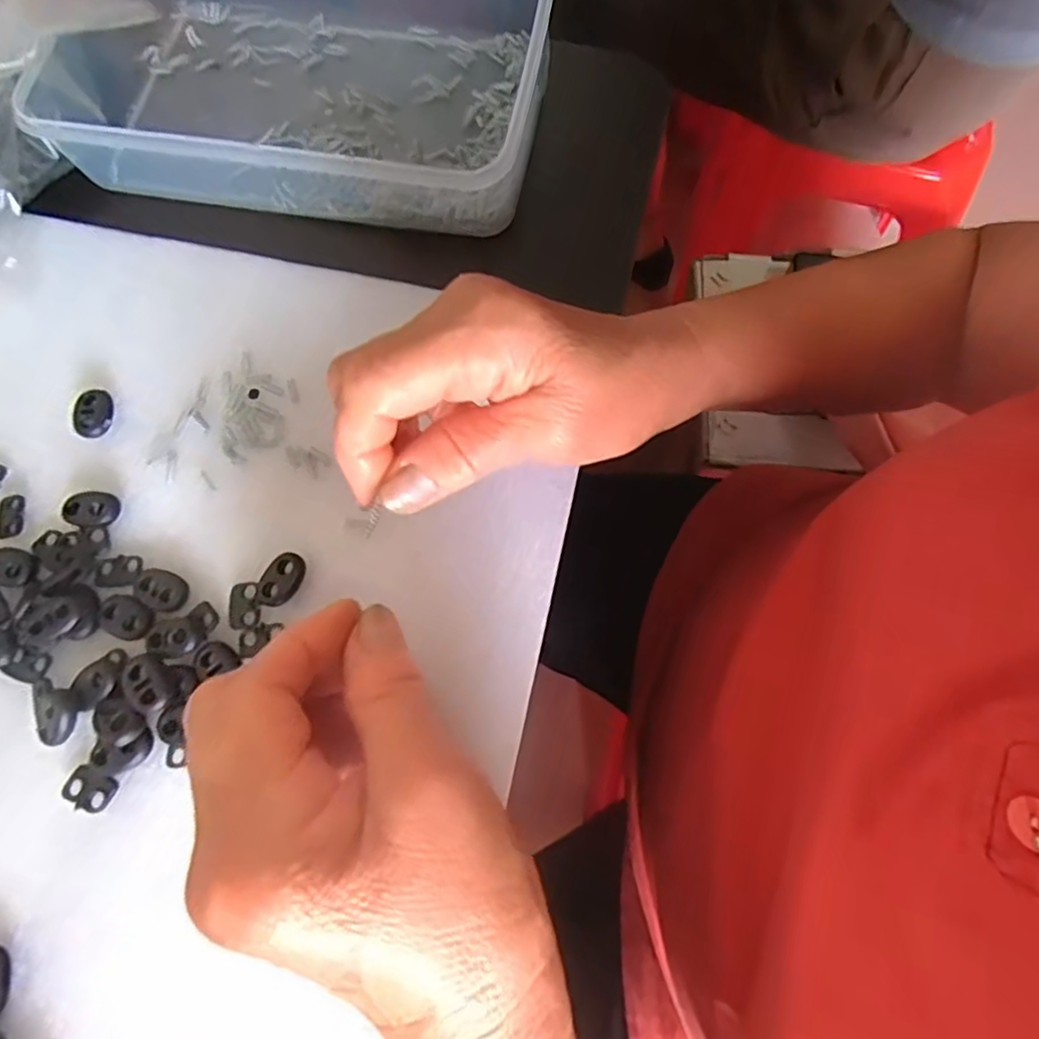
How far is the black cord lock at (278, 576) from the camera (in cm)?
25.6
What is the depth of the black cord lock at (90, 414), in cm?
27.9
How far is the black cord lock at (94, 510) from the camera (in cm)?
26.5
